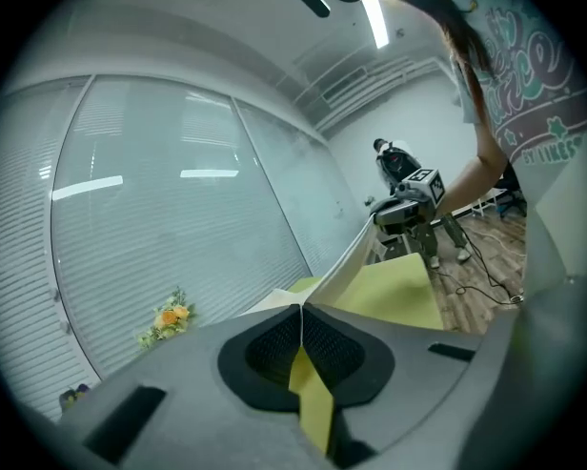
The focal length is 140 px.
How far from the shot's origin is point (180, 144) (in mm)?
522

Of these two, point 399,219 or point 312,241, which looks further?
point 312,241

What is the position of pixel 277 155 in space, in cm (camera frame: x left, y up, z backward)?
(13.3, 66.5, -111.4)

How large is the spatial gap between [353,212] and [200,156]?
211.8cm

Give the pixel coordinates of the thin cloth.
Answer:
[353,266]

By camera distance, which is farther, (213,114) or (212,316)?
(213,114)

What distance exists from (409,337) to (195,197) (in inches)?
27.86

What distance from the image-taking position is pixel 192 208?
1.684ft

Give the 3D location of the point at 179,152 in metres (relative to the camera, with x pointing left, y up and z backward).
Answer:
(0.534, 0.386, -0.514)

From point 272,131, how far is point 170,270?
1402 millimetres

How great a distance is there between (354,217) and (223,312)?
214.0 centimetres

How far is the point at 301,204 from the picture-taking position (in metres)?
1.128

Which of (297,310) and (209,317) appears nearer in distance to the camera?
(297,310)

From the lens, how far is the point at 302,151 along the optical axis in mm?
1562

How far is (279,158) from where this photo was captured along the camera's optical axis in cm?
112.2

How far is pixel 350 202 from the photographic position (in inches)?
88.02

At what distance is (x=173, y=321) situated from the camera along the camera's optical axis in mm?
284

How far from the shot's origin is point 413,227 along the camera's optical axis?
0.269m
